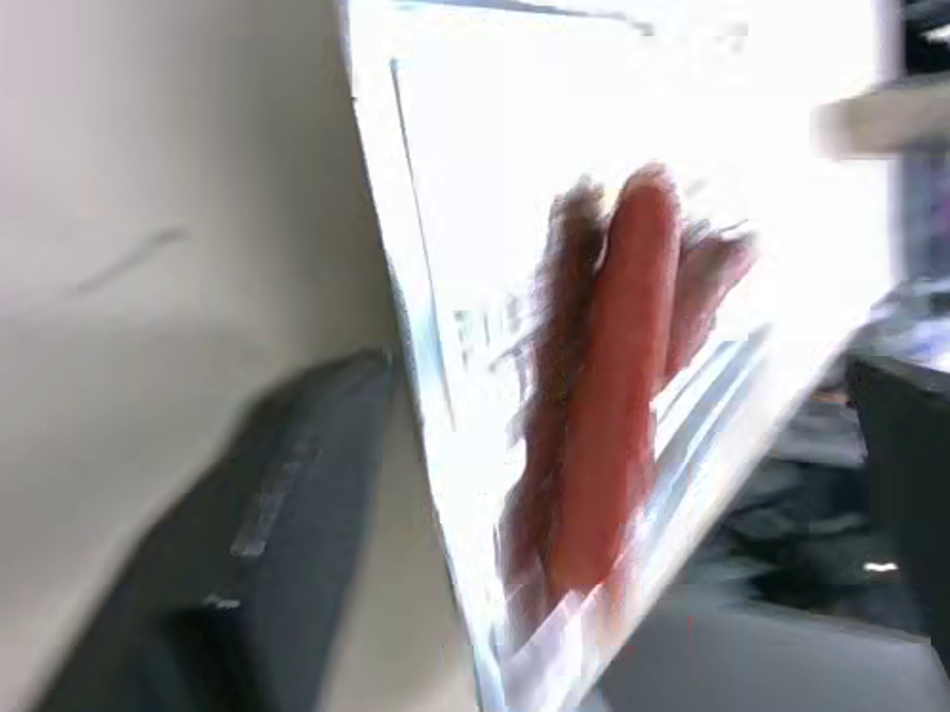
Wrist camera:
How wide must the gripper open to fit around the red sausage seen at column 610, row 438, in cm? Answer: Around 1.5 cm, I'd say.
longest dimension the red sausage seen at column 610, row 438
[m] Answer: Somewhere around 0.081 m.
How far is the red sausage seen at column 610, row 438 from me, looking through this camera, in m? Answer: 0.135 m, roughly.
